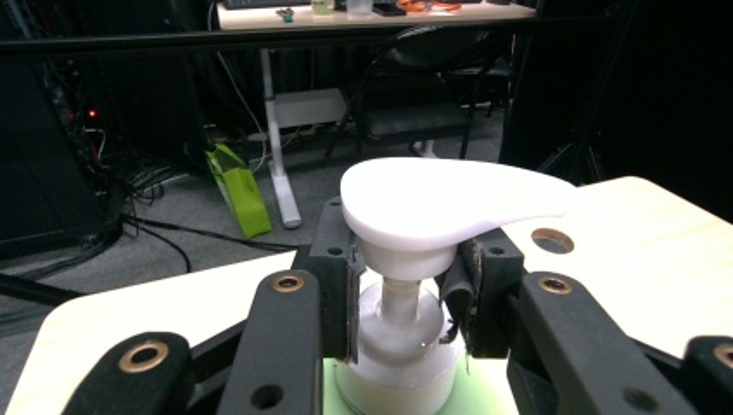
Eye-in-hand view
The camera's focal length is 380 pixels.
**Going by depth from the camera, is the surface at (x=642, y=127) the nearer one relative to the surface at (x=382, y=242)?
A) No
B) Yes**
A

**Depth of the surface at (x=453, y=120) from the viewer?
A) 0.9 feet
B) 4.3 feet
C) 2.5 feet
D) 1.5 feet**
B

**What's the distance to the surface at (x=704, y=192) from the camera position?
A) 3.6 feet
B) 2.1 feet
C) 1.3 feet**
A

**How far away from the viewer does the surface at (x=210, y=196) sit?
A) 7.8 feet
B) 11.4 feet
C) 5.4 feet
D) 3.7 feet**
C

